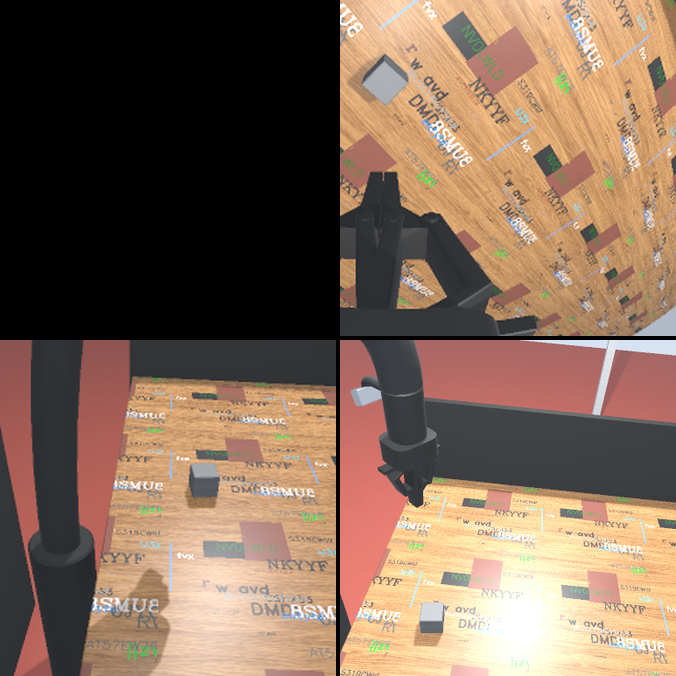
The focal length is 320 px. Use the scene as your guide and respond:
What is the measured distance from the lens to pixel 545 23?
41.2 cm

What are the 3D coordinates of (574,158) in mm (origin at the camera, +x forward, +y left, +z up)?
(566, -119, 13)

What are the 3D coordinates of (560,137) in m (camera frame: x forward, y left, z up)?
(0.528, -0.088, 0.048)

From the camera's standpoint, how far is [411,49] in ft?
1.222

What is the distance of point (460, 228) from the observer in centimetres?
57.7

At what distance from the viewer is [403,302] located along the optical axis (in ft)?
2.217

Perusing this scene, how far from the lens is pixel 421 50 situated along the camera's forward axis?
0.378m

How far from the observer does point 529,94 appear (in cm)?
46.6

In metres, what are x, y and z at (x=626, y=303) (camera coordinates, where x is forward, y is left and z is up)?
(1.071, -0.462, -0.508)

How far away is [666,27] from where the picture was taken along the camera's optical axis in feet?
1.593

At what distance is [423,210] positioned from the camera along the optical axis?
1.729 ft

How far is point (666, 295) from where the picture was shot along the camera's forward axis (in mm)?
1204
